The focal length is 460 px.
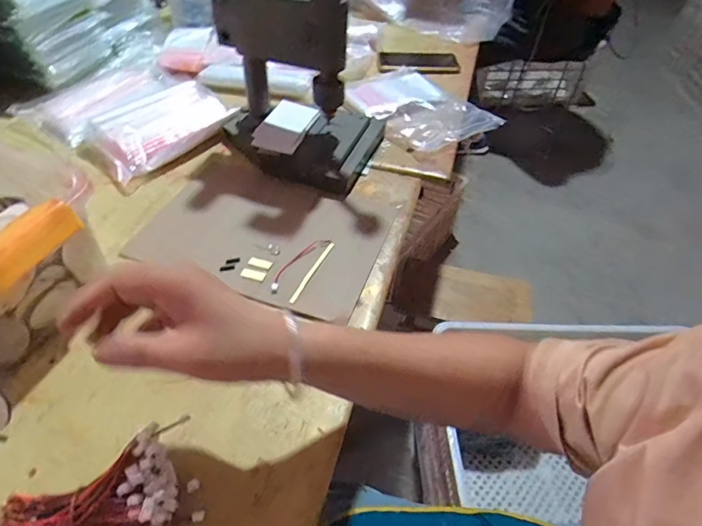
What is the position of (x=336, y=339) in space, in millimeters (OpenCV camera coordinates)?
(-10, 55, 329)

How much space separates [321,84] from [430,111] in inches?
9.55

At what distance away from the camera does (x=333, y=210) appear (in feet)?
1.93

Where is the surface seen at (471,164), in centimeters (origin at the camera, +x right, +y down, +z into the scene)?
(47.2, -38.6, 180.7)

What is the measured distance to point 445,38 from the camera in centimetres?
102.8

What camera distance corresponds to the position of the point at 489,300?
1.12m

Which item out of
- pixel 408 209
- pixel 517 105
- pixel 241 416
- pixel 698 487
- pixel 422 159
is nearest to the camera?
pixel 698 487

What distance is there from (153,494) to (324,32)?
0.52 meters

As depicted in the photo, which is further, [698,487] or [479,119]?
[479,119]

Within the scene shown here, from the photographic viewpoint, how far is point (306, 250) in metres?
0.56

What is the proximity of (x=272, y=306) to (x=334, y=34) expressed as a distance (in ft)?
1.13

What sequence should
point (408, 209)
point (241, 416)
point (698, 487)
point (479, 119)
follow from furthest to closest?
point (479, 119) > point (408, 209) > point (241, 416) > point (698, 487)

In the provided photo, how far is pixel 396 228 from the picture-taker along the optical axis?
23.16 inches

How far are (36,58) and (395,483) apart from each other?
1121 millimetres

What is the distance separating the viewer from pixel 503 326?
3.452 feet

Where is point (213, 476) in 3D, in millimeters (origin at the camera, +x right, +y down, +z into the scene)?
(-111, 172, 371)

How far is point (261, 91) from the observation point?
0.66 m

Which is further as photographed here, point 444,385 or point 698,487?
point 444,385

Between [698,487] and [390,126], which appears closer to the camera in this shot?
[698,487]

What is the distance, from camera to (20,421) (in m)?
0.40

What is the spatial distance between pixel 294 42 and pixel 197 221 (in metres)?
0.26

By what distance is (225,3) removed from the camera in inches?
22.79
